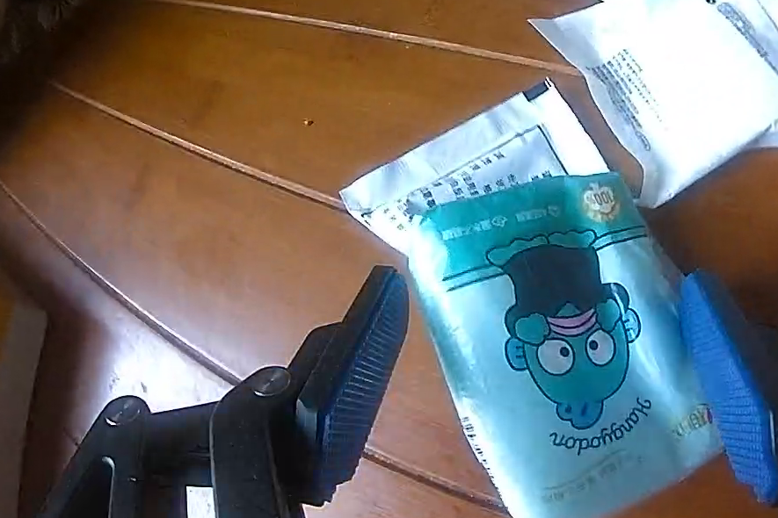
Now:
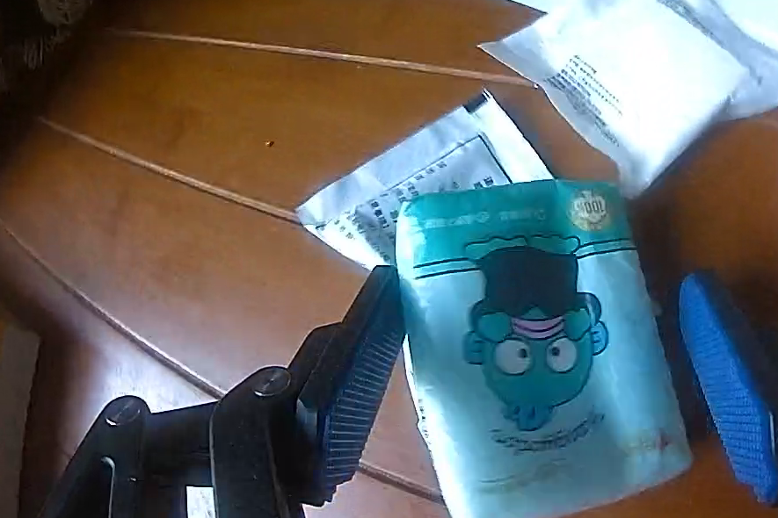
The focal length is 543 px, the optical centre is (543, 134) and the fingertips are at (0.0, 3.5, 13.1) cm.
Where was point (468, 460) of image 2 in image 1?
[529, 466]
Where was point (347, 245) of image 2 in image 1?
[397, 236]
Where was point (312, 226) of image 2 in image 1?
[357, 213]
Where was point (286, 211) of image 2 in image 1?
[327, 195]
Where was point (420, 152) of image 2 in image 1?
[476, 140]
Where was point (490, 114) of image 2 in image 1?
[551, 104]
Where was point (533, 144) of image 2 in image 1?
[592, 138]
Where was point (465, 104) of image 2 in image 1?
[524, 92]
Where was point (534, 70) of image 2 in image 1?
[584, 60]
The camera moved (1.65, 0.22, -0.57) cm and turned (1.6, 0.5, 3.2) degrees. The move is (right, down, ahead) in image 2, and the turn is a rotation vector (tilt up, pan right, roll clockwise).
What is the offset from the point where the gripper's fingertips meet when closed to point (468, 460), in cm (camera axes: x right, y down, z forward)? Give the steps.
Match in image 1: (529, 466)
Lens distortion: too large to triangulate
Depth: about 9.7 cm
Right of the camera: about -1.5 cm
Down from the camera: about 6.7 cm
From the fingertips = (right, down, depth) - fingertips = (-1.5, 6.7, 9.7) - (0.0, 3.5, 13.1) = (-1.5, 3.2, -3.4) cm
Between the fingers? no
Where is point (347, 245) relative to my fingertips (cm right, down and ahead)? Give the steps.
Match in image 1: (397, 236)
Lens distortion: too large to triangulate
Depth: about 14.0 cm
Right of the camera: about -5.4 cm
Down from the camera: about 3.1 cm
From the fingertips = (right, down, depth) - fingertips = (-5.4, 3.1, 14.0) - (0.0, 3.5, 13.1) = (-5.4, -0.4, 0.9) cm
Between the fingers? no
